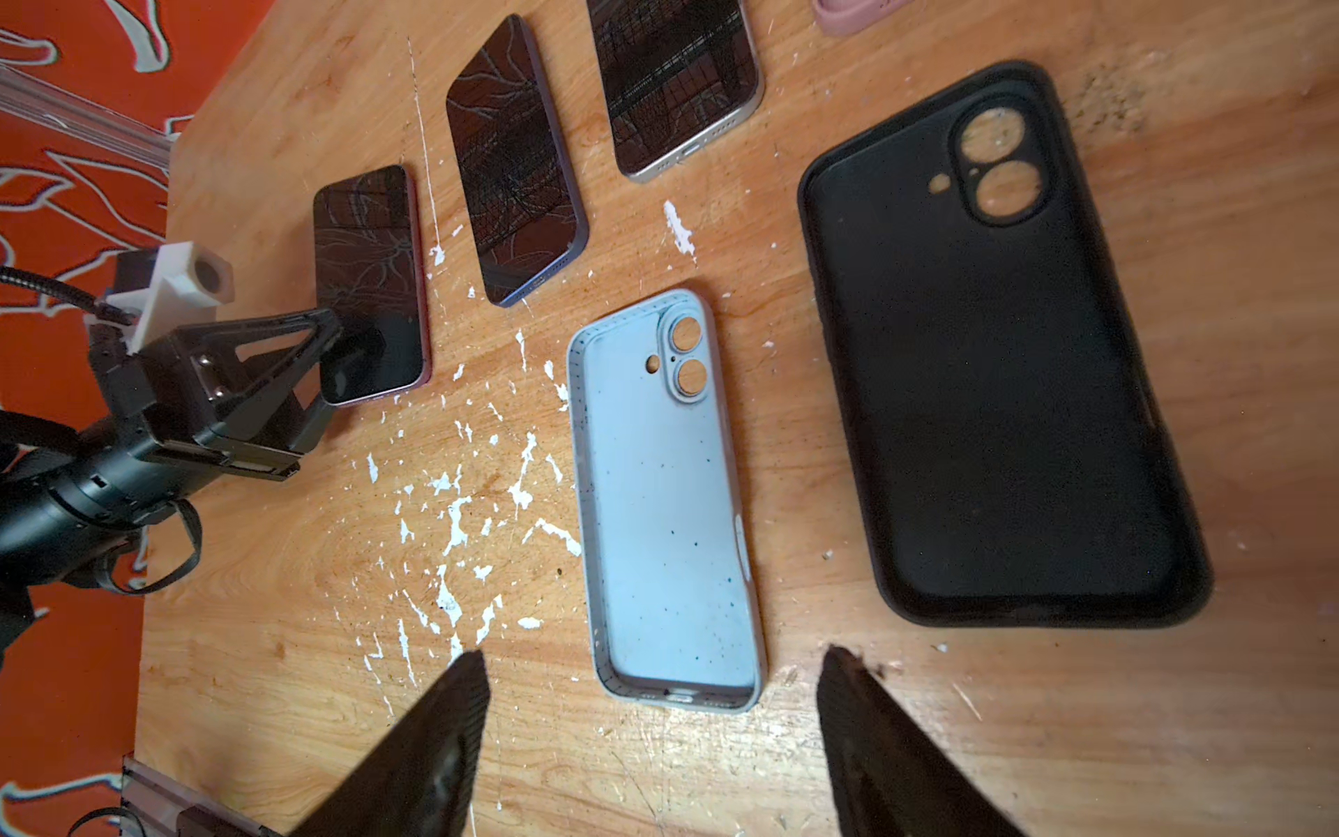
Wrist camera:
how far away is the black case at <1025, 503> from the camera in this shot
About 132 mm from the camera.

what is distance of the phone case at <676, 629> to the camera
Maybe 189 mm.

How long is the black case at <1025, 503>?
Estimated 152 mm.

